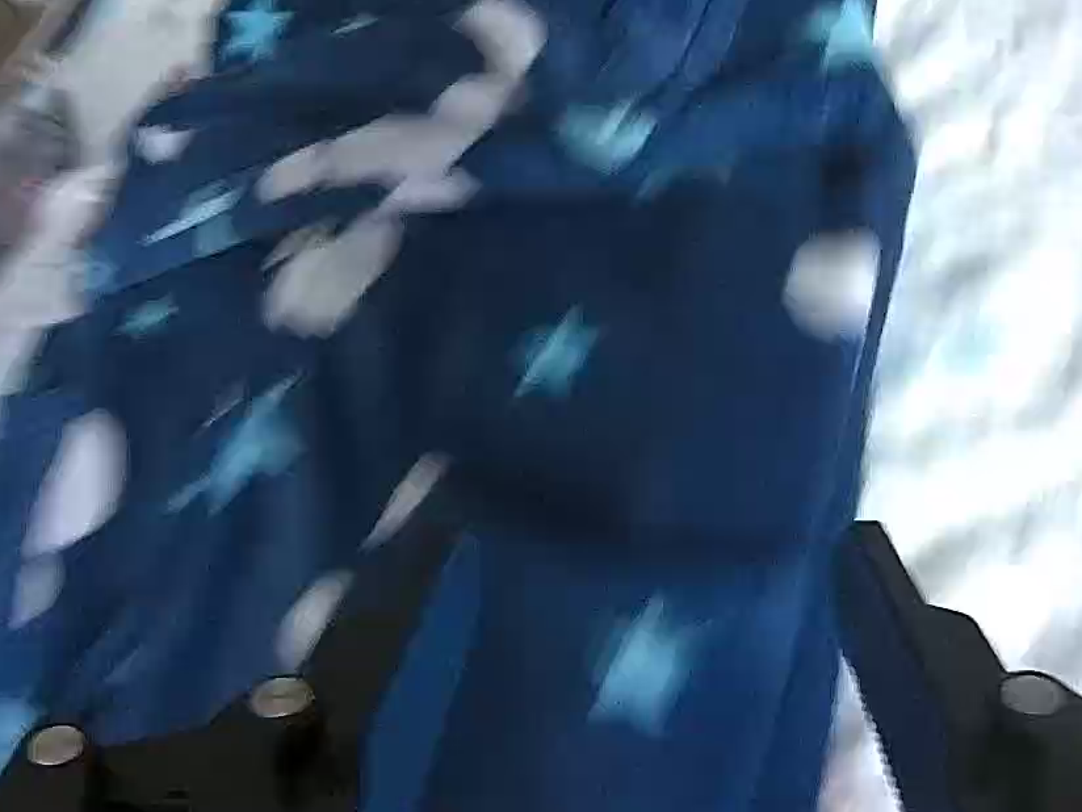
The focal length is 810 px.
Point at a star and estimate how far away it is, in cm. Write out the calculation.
Location: (553, 354)
Edge pixels: (531, 392), (579, 309)
Size in the image = √((579 - 531)² + (392 - 309)²) = 96 px
Real size ≈ 3.2 cm
Depth = focal length × real size / size in the image = 810 × 3.2 / 96 = 27.0 cm
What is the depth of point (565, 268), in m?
0.274
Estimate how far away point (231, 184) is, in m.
0.334
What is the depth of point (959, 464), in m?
0.223
